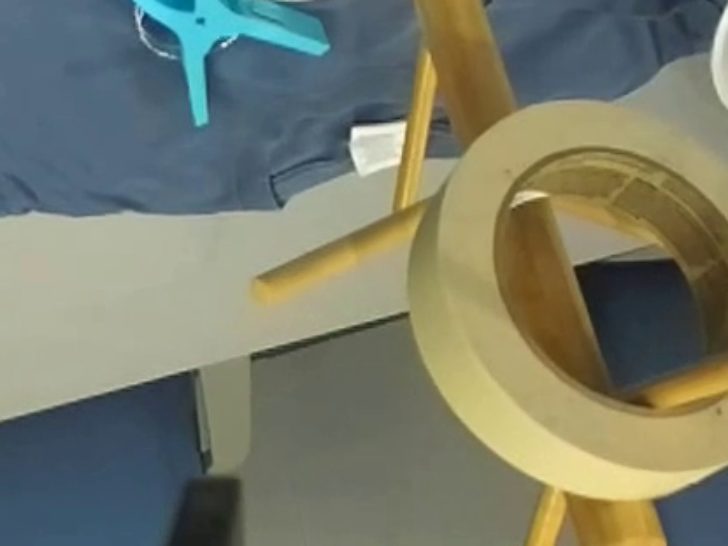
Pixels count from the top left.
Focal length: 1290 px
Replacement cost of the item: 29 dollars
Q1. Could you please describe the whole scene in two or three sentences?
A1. A roll of cream-coloured tape hangs around a wooden stand with several pegs. Behind it, dark blue cloth with a white tag lies on a pale surface, and a bright blue plastic object that looks like a clamp is near the top left. A blurry dark shape is visible at the bottom edge.

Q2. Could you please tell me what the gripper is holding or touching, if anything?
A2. The gripper does not appear to be holding or touching anything.

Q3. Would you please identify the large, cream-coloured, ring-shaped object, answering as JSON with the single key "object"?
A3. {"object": "roll of masking tape"}

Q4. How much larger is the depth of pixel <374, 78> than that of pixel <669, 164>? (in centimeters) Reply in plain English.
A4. Pixel <374, 78> is 31.7 cm farther back.

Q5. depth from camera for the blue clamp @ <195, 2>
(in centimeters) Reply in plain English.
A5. 60.0 cm, roughly.

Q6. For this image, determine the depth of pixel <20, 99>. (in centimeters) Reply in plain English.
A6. Roughly 65.4 cm from the viewpoint.

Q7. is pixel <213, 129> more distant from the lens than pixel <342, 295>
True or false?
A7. False

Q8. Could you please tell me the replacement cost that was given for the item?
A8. 29 dollars

